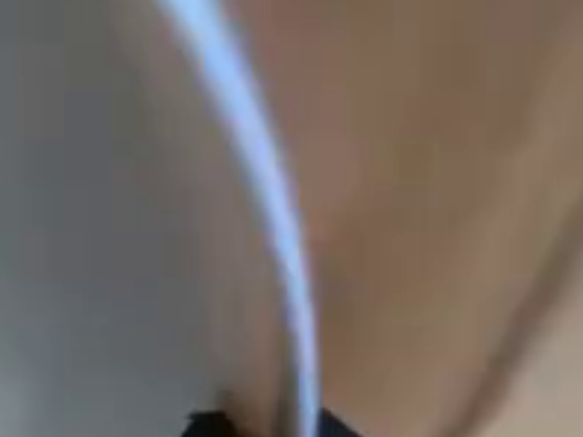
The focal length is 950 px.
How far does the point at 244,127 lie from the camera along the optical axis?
0.09 meters

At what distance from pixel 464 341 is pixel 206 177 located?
0.04 meters

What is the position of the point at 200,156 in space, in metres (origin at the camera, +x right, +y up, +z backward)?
(-0.009, 0.006, -0.092)

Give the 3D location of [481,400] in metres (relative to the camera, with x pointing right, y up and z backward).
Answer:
(0.022, -0.022, -0.116)

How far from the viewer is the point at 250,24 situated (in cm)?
8.9

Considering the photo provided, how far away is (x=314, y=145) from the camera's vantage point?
0.10m

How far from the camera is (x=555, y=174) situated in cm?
9.7

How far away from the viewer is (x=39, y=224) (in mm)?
98

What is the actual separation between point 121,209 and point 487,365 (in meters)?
0.05

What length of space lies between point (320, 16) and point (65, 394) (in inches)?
2.10

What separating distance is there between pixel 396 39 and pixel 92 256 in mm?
38

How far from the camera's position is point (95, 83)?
0.09m

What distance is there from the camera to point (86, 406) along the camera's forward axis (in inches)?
4.36

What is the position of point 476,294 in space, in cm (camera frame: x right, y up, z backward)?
(2.0, -0.8, -10.6)

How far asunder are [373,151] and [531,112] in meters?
0.01

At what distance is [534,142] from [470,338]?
2.6cm

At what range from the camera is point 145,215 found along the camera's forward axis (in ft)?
0.31

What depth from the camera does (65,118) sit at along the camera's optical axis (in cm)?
9.1

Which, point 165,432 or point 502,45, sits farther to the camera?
point 165,432
